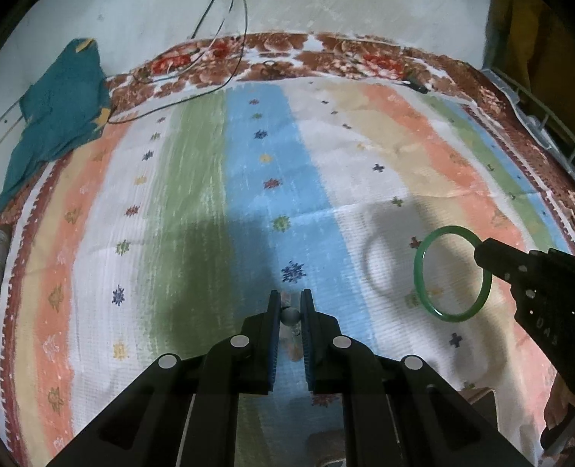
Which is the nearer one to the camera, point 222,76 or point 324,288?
point 324,288

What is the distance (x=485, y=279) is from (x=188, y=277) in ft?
0.859

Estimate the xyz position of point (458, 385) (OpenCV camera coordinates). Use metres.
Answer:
(0.167, 0.146, 0.143)

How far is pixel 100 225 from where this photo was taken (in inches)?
9.44

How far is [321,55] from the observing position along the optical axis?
549mm

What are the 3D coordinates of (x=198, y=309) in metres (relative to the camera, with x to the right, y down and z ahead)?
(-0.081, 0.069, 0.193)

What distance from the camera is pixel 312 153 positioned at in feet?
1.016

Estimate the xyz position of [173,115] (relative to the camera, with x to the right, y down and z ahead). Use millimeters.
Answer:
(-231, -240, 386)

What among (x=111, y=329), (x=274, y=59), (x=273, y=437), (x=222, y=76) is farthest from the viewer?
(x=274, y=59)

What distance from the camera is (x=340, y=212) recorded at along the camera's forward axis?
253 mm

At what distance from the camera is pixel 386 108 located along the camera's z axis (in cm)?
41.3

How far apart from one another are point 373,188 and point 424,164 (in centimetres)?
12.5

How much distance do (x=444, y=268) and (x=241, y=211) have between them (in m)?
0.238

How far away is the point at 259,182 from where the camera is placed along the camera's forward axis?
280mm

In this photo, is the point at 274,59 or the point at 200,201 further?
the point at 274,59

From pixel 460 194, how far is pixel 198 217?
1.193 ft

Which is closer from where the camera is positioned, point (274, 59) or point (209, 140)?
point (209, 140)

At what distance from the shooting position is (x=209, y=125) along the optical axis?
35.5 centimetres

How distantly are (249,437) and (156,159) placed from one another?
14.69 inches

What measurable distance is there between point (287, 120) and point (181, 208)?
0.748 ft

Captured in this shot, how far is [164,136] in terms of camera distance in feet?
1.131

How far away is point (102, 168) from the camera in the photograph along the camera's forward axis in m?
0.307

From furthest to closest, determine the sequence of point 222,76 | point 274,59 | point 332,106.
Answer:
point 274,59
point 222,76
point 332,106
